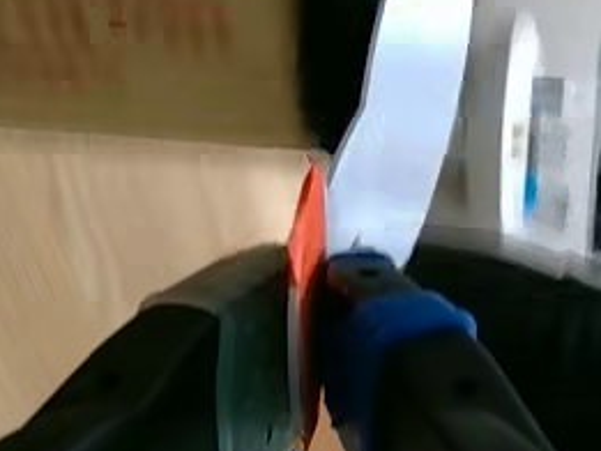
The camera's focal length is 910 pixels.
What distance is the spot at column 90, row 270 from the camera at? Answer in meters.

0.278 m

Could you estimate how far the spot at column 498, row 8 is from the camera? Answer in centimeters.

267.7 cm

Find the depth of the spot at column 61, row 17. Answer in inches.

5.8 in

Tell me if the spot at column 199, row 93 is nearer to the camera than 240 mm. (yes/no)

yes

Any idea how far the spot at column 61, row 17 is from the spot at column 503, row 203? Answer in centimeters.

227.6 cm

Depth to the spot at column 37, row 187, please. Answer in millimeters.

248 mm

